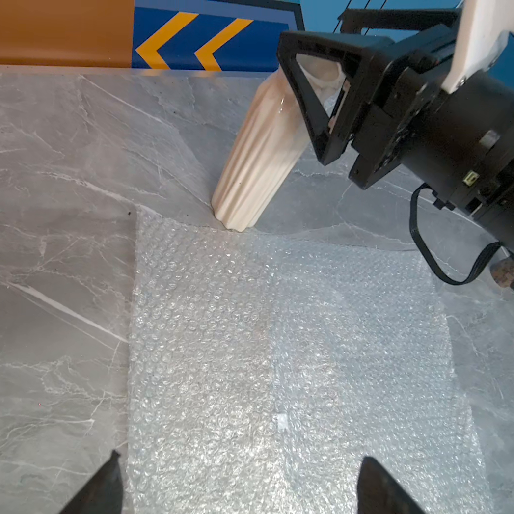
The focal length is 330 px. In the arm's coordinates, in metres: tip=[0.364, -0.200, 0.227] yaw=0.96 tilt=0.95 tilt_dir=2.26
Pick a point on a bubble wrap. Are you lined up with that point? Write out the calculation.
Bubble wrap: at (291, 369)
Where the gripper would land if lowered vertically: (156, 461)
Error right in the picture ≈ 0.128 m
Error up in the picture ≈ 0.080 m
Picture right, in the arm's axes = (cos(yaw), sin(yaw)) = (cos(0.96), sin(0.96)) = (0.574, 0.819)
Picture up, in the arm's axes = (-sin(yaw), cos(yaw)) = (-0.819, 0.574)
Move = error right * picture right + error up * picture up = 0.128 * (0.574, 0.819) + 0.080 * (-0.819, 0.574) = (0.008, 0.151) m
Target = tip + move = (0.364, -0.200) + (0.008, 0.151) = (0.372, -0.049) m
Distance to move = sqrt(0.008^2 + 0.151^2) = 0.151 m
Lined up (within 0.02 m)? 0.151 >= 0.02, so no
